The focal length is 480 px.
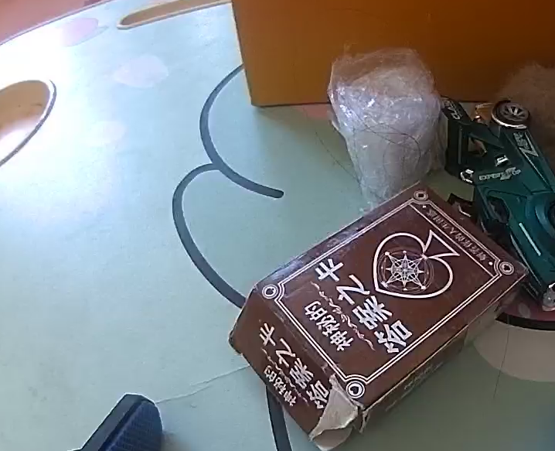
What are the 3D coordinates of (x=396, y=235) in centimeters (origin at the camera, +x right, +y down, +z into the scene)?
(2.9, 0.2, 11.6)

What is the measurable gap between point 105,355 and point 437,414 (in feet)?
0.302

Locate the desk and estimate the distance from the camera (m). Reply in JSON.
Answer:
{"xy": [15, 278], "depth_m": 0.151}

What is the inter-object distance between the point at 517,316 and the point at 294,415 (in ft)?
0.213

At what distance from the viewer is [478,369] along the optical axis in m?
0.108

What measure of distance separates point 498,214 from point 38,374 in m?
0.141

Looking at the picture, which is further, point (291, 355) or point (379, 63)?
point (379, 63)

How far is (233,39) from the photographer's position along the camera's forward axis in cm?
21.7

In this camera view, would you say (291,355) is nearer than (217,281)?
Yes

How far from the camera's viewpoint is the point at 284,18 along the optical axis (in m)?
0.151

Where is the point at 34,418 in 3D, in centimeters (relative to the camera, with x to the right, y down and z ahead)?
(-7.4, 5.3, 11.9)

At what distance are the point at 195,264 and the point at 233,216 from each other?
0.066 feet

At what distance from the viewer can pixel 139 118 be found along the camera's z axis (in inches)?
7.53

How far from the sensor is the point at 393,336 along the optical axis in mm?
100

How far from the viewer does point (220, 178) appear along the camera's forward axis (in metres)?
0.163

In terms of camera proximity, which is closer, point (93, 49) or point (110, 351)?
point (110, 351)

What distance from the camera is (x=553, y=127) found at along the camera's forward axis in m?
0.129

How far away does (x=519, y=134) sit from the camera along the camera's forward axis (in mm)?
124
